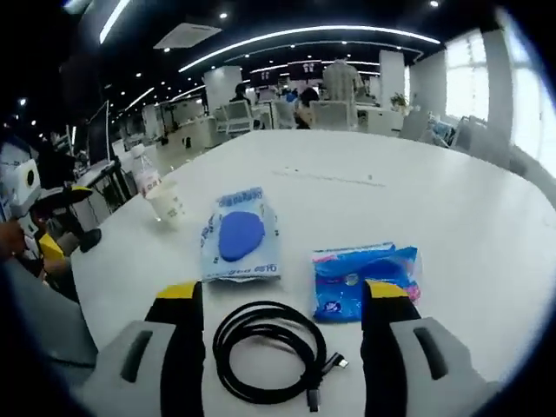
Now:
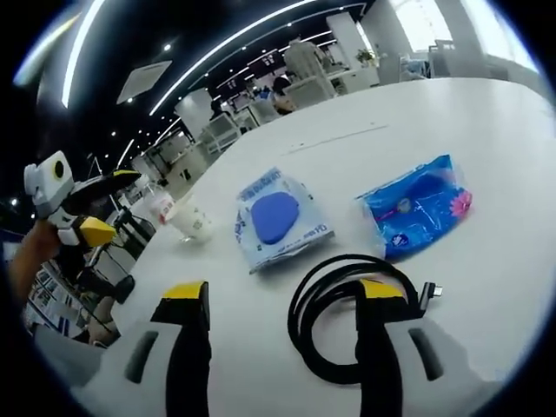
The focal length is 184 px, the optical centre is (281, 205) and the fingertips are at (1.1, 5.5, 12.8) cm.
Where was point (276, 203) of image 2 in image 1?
[246, 223]
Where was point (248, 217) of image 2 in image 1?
[217, 225]
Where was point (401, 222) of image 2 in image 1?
[342, 293]
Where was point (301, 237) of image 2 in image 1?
[252, 268]
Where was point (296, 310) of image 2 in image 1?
[224, 330]
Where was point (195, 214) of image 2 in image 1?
[174, 202]
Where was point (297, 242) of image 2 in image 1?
[247, 272]
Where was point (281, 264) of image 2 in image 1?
[229, 283]
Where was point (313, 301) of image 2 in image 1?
[240, 327]
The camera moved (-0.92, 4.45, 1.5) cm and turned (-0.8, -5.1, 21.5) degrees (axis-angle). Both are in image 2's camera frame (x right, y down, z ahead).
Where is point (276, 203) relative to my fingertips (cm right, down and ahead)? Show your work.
In image 1: (246, 223)
Lens distortion: small
Corrected for the turn = (246, 223) rotated by (0.8, 5.1, -21.5) degrees = (271, 229)
Disparity in y = 229 - 203 = 26 px
Pixels from centre = 229 - 205 = 24 px
Depth = (focal length * move down - pixels from centre * move ahead) / disparity = (184 * 4.45 - 24 * 1.5) / 26 = (818.8 - 36) / 26 = 782.8 / 26 = 30.1 cm
Right of the camera = (x - centre x) * depth / focal length = (276 - 281) * 30.1 / 184 = -0.8 cm
Down from the camera = (y - centre y) * depth / focal length = (203 - 205) * 30.1 / 184 = -0.3 cm
From the fingertips = (right, down, depth) - fingertips = (-0.8, -0.3, 30.1) - (1.1, 5.5, 12.8) = (-1.9, -5.8, 17.3) cm
Between the fingers? no
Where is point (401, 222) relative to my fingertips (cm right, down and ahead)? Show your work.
In image 1: (342, 293)
Lens distortion: too large to triangulate
Estimated depth: about 15.8 cm
Right of the camera: about 12.2 cm
Down from the camera: about 1.8 cm
From the fingertips = (right, down, depth) - fingertips = (12.2, 1.8, 15.8) - (1.1, 5.5, 12.8) = (11.1, -3.7, 3.0) cm
Between the fingers? no
